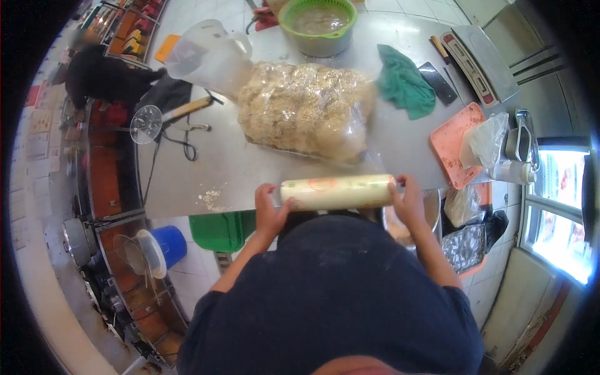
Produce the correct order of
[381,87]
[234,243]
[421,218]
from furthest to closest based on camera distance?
[234,243]
[381,87]
[421,218]

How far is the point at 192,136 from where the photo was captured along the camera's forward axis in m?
0.63

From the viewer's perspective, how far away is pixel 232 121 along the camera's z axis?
0.59m

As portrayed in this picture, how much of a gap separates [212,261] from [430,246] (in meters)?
1.93

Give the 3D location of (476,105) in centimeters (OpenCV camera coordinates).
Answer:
(63.8, -34.2, 42.6)

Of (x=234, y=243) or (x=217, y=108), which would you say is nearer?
(x=217, y=108)

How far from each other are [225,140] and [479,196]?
127.6 cm

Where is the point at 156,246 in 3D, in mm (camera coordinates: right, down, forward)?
(-1266, 421, 1254)

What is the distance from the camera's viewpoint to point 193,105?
606mm

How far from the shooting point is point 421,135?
19.37 inches

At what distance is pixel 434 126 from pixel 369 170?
27.5 centimetres

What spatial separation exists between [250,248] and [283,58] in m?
0.61

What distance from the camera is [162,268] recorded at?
123.5 cm

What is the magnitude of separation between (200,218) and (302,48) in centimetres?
98.4

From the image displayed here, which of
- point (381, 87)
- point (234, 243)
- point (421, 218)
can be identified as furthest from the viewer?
point (234, 243)

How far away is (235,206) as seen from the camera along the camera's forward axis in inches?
25.25

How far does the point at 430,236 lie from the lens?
1.269 ft

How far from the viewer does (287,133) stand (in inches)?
19.76

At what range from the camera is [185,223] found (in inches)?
58.77

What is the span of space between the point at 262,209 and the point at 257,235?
0.07 meters

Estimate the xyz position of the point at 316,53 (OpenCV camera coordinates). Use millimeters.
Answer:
(43, -490, 521)

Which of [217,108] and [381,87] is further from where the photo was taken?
[217,108]

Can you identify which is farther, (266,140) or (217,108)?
(217,108)
